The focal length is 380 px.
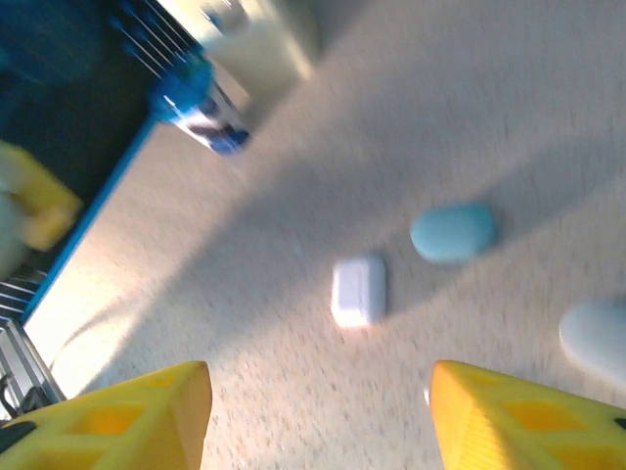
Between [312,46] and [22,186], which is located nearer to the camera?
[22,186]

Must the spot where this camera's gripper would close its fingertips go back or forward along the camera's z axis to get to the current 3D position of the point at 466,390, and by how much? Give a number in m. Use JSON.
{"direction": "back", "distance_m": 0.020}

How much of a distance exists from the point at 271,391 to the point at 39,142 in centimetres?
60.0

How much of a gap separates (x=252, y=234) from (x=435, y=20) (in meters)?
0.319

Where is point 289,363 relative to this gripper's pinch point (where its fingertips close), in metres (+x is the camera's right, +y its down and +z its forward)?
(-0.023, 0.074, 0.239)

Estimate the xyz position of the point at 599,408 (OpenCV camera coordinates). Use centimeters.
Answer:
(4.9, 2.9, 6.6)

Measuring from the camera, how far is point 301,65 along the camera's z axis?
50.1 centimetres

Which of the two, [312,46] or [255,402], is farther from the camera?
[312,46]

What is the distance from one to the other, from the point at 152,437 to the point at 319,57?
0.528 metres

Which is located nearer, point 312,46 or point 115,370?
point 115,370

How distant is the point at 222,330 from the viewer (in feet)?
1.283

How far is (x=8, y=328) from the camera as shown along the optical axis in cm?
64.9

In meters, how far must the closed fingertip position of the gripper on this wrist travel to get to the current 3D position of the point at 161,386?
0.036

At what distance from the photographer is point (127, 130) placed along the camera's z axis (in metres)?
0.736

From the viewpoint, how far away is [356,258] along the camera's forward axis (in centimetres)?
34.3

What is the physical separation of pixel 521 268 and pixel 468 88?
19.0 centimetres

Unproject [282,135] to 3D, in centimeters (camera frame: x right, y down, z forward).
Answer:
(-4.1, -13.1, 48.5)

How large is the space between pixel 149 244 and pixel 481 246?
1.445 feet

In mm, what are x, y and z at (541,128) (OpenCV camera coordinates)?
(183, -89, 306)

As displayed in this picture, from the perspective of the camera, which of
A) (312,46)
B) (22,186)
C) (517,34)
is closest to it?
(22,186)

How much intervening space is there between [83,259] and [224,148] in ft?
1.041

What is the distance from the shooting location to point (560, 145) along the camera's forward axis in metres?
0.292

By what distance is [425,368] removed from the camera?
0.272 metres

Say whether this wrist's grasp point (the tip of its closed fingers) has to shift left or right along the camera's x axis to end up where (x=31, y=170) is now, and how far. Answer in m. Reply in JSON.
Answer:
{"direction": "left", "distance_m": 0.127}

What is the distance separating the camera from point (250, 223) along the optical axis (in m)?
0.440

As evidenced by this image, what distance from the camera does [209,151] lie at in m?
0.561

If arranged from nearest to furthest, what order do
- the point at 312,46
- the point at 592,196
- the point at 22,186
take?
the point at 22,186 → the point at 592,196 → the point at 312,46
